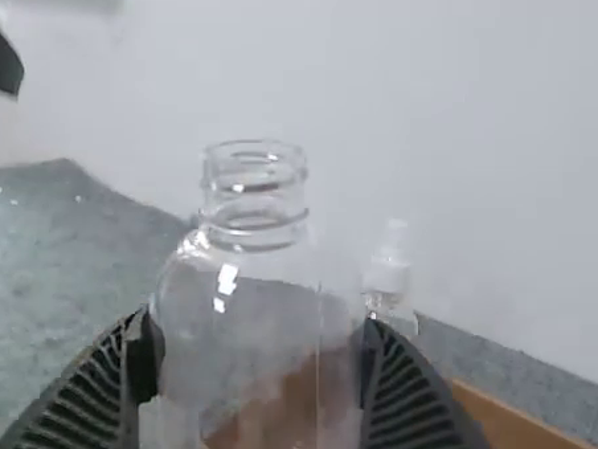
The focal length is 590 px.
Input: Give an estimate of the distance between the point at (570,172) and the point at (139,13). Give it in centimeters. Format: JSON
Output: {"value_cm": 52.1}
Input: Please report the distance between the lens and the point at (482,138). Give it in centimeters. Format: JSON
Output: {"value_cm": 53.5}
Input: The point at (510,327) and the point at (569,50): which one is nearer to the camera? Format: JSON
Output: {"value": "point at (569,50)"}
Input: Depth of the point at (139,13) from the viewer, in centimeters? Format: JSON
Output: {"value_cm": 72.2}
Input: Find the depth of the point at (570,172). Give it in centimeters. Format: JSON
Output: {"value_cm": 50.6}
